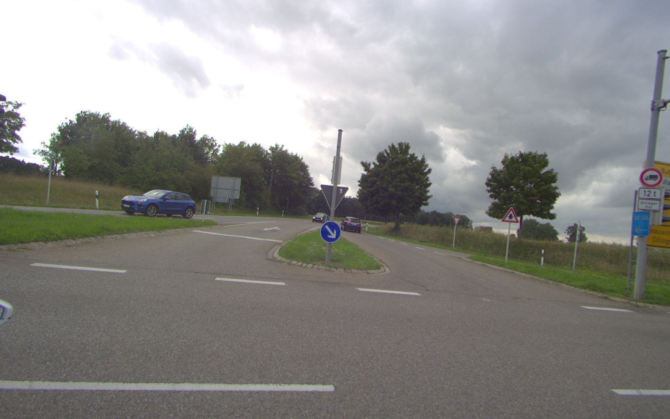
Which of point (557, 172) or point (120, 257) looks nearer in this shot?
point (120, 257)

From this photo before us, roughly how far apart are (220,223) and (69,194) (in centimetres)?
1242

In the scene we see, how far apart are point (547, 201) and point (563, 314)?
23401 millimetres

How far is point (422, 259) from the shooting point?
15.3 metres

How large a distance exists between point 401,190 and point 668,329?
32890 millimetres

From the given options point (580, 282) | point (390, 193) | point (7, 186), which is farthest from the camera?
point (390, 193)

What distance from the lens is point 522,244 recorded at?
29.5m

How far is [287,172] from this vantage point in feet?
196

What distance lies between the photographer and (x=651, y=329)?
693cm

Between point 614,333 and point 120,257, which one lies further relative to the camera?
point 120,257

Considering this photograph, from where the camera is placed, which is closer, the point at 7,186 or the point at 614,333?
the point at 614,333

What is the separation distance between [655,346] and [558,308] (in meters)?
2.19

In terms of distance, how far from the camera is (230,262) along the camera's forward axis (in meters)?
8.77

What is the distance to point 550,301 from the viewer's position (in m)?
8.66

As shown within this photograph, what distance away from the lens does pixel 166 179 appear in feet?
111

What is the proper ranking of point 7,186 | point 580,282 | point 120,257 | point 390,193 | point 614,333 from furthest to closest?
1. point 390,193
2. point 7,186
3. point 580,282
4. point 120,257
5. point 614,333

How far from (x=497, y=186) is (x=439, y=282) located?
909 inches

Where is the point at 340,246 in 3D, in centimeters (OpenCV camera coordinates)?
(18, 110, 1446)

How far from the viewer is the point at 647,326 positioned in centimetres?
705

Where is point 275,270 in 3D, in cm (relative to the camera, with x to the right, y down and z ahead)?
(-147, 118, 829)

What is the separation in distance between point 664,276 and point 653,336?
2342cm

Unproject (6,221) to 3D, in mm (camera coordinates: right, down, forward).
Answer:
(-9073, 84, 9463)

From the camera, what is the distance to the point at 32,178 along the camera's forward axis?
2532 cm
